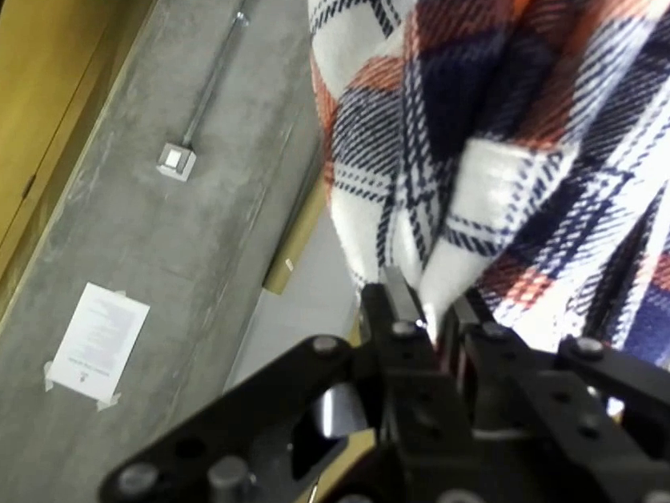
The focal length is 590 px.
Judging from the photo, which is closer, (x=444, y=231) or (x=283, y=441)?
(x=283, y=441)

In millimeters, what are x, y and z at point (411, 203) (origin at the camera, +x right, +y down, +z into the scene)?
(19, -12, 149)

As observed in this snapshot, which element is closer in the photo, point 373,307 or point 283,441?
point 283,441

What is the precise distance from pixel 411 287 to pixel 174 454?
8.3 cm

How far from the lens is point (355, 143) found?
16.0cm

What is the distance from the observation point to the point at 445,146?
14.4cm

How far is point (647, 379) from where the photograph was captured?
11.6 centimetres

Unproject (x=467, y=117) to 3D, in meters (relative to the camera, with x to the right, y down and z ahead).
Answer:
(0.032, -0.032, 0.142)

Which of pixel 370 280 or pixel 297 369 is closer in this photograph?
pixel 297 369

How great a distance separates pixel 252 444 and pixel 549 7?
112mm

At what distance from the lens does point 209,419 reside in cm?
10.0

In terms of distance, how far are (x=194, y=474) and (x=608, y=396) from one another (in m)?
0.081

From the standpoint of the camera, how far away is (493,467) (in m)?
0.091

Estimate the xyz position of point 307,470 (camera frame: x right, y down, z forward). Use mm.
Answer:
(-5, 43, 117)

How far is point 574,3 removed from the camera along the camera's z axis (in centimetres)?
13.1

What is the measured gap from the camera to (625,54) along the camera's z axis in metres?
0.129

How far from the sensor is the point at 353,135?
160 mm

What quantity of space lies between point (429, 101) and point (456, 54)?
1.2 cm

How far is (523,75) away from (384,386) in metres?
0.079

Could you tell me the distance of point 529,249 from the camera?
14.7 centimetres
